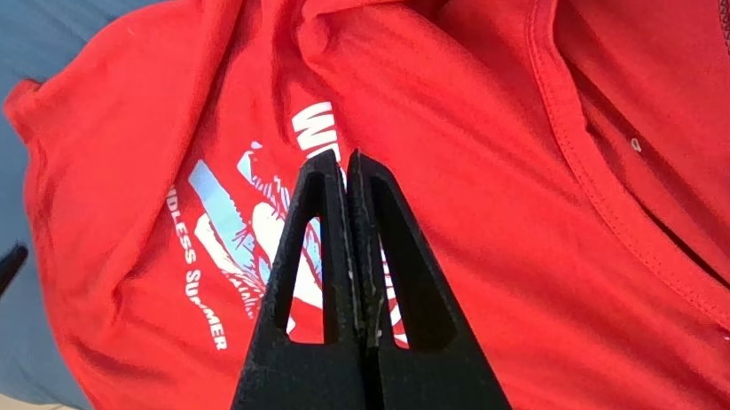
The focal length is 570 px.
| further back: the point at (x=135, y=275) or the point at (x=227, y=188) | The point at (x=135, y=275) |
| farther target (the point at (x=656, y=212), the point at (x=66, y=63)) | The point at (x=66, y=63) |
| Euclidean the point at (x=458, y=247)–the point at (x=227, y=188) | 15.8 cm |
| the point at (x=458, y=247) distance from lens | 27.4 cm |
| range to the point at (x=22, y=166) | 50.6 cm |
